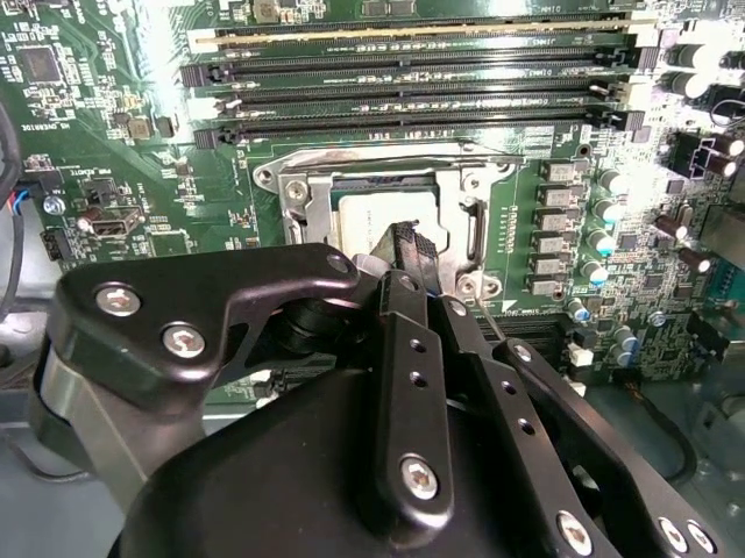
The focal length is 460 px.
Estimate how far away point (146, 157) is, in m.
0.178
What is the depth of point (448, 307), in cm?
13.1
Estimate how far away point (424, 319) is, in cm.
11.9
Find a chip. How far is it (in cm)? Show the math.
Pixel: (37, 61)
Endpoints: (24, 70), (55, 60)
Size in pixels = sqrt((55 - 24)^2 + (70 - 60)^2) = 33 px
True size ≈ 1.2 cm
Distance from the camera = focal length * true size / size in pixels = 460 * 1.2 / 33 = 16.7 cm
